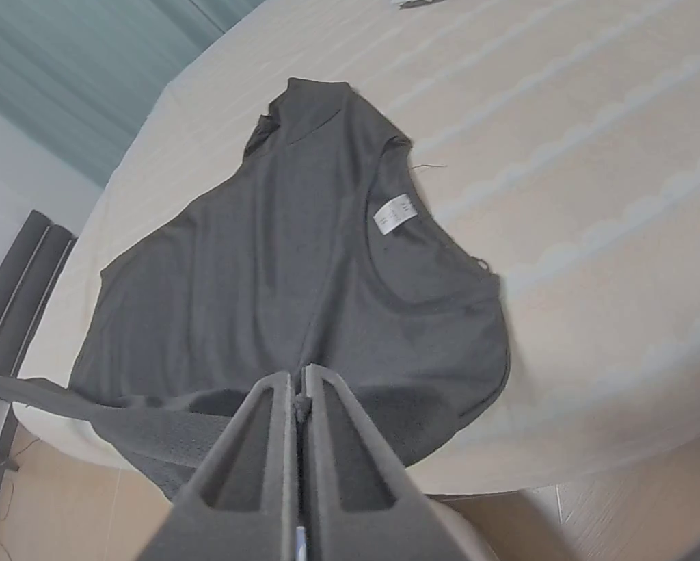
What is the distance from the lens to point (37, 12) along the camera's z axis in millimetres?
1093

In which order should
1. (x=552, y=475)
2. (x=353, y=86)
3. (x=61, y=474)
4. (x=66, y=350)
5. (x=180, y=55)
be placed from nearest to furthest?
1. (x=552, y=475)
2. (x=353, y=86)
3. (x=66, y=350)
4. (x=61, y=474)
5. (x=180, y=55)

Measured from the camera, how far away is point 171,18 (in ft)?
4.29

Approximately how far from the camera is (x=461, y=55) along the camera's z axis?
1.058 feet

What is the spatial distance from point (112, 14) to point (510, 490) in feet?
7.32

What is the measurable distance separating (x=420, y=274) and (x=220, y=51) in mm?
1256

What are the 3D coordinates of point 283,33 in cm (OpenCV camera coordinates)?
(-14.7, -58.9, 70.7)

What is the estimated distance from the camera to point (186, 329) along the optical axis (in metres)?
0.38

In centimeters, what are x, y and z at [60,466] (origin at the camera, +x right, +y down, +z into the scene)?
(-124.7, 94.3, 125.5)

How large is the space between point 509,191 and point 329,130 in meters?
0.23

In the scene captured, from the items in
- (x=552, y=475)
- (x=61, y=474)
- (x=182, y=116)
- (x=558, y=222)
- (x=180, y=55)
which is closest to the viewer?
(x=552, y=475)

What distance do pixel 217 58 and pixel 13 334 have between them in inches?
76.29

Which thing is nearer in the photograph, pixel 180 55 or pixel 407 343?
pixel 407 343

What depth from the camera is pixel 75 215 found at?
79.71 inches

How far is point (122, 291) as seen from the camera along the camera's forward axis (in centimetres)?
53.1

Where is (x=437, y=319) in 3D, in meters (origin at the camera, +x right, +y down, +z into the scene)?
(0.055, 0.025, 0.229)

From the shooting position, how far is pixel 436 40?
0.35 m

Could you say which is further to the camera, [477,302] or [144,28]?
[144,28]

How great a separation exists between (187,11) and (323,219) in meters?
1.74

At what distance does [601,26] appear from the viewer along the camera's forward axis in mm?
233

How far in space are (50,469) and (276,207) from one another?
1.91m

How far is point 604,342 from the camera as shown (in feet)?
0.58

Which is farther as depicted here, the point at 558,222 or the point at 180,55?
the point at 180,55
